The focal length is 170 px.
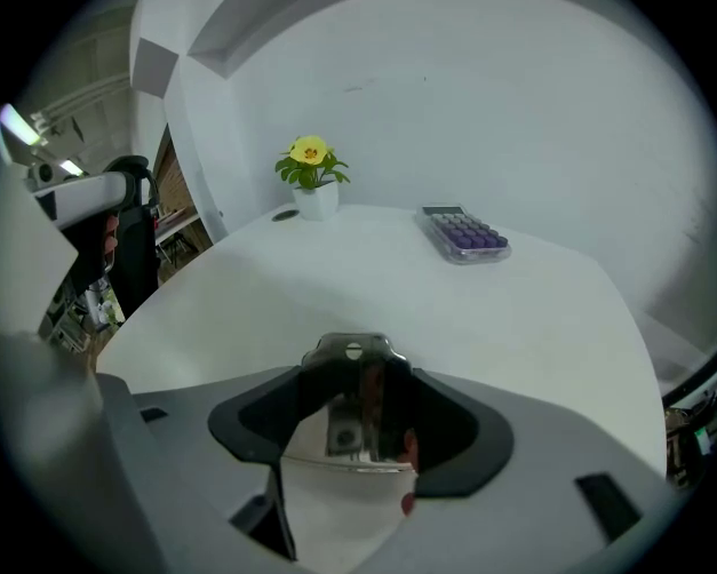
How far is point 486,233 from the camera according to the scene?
0.192 metres

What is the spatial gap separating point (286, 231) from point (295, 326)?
0.751 ft

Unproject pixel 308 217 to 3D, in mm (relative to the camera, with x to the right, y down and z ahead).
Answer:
(-104, -142, 334)

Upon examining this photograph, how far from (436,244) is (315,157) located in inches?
9.19

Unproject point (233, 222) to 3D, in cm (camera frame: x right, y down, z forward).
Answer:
(-56.3, -29.0, 65.6)

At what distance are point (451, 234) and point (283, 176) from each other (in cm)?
29.1

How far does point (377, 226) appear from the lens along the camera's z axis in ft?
0.933

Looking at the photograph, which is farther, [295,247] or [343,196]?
[343,196]

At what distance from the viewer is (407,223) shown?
11.24 inches

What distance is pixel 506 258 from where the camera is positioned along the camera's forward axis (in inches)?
7.71

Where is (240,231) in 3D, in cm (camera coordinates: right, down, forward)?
(-27.9, -13.0, 35.4)

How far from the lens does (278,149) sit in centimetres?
48.7

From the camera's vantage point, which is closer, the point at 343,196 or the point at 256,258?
the point at 256,258

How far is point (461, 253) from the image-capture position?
7.22 inches

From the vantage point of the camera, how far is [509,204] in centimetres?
29.9

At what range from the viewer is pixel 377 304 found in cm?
16.2

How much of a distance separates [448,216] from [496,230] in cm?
12.0

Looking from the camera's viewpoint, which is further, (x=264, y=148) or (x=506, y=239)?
(x=264, y=148)

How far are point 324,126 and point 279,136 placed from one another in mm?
198

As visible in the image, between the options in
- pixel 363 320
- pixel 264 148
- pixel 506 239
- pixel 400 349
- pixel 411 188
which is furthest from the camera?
pixel 264 148

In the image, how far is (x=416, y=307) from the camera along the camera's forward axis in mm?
155

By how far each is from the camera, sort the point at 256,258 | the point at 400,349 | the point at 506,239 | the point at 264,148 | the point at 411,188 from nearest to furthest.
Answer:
the point at 400,349, the point at 506,239, the point at 256,258, the point at 411,188, the point at 264,148

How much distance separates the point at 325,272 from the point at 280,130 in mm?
599
